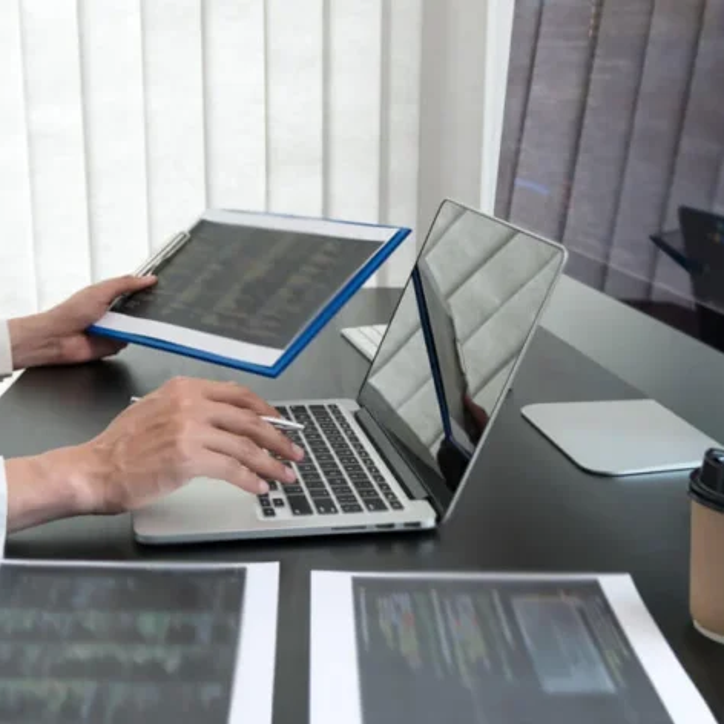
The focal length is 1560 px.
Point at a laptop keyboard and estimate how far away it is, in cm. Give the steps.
Location: (329, 470)
Opposite edges: (276, 407), (364, 511)
Apparent size = √((364 − 276)² + (511 − 407)²) = 136 px
Physical size ≈ 10.4 cm
Distance from the camera = focal length × physical size ÷ apparent size = 1560 × 10.4 ÷ 136 = 119.3 cm
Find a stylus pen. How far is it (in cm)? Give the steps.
Location: (264, 417)
Opposite edges: (132, 398), (304, 427)
Apparent size = √((304 − 132)² + (427 − 398)²) = 174 px
Physical size ≈ 13.8 cm
Distance from the camera = focal length × physical size ÷ apparent size = 1560 × 13.8 ÷ 174 = 123.7 cm
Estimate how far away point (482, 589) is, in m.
1.042
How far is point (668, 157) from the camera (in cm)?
117.4
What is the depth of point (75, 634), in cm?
99.6
